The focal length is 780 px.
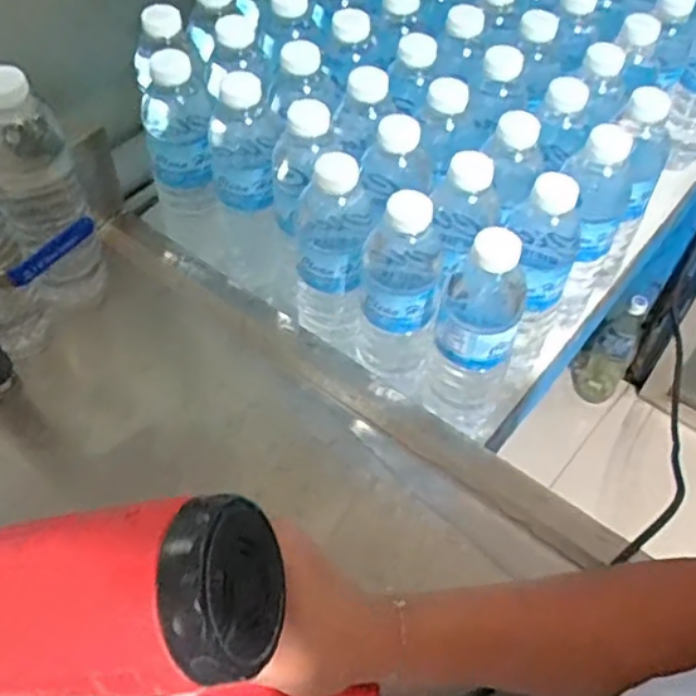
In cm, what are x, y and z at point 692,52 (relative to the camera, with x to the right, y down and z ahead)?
(33.6, -28.8, 74.9)

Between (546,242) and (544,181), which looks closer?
(544,181)

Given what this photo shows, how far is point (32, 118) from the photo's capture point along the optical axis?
0.54 metres

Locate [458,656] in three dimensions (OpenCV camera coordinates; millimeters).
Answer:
(57, 158, 394)

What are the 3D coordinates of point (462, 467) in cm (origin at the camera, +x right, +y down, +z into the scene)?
(8.8, 9.2, 59.0)

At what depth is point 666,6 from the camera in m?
0.69

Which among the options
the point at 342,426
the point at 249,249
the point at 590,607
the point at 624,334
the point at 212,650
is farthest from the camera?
the point at 624,334

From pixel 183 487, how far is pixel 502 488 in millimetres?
235

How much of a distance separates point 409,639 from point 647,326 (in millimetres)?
1370

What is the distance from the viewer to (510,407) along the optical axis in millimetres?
686

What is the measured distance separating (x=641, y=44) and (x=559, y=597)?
49.4cm

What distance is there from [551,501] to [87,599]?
376mm

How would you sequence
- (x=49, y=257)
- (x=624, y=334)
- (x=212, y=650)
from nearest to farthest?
(x=212, y=650), (x=49, y=257), (x=624, y=334)

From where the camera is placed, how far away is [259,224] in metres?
0.70

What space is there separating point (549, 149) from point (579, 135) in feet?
0.11

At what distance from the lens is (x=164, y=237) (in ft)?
2.40

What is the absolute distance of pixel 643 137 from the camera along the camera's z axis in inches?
24.37

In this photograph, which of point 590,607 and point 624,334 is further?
point 624,334

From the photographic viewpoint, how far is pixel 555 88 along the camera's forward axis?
1.991 ft

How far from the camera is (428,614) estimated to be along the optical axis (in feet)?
1.29

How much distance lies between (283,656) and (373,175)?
0.41 metres

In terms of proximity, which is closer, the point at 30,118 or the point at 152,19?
the point at 30,118

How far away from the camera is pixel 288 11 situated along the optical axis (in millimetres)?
679
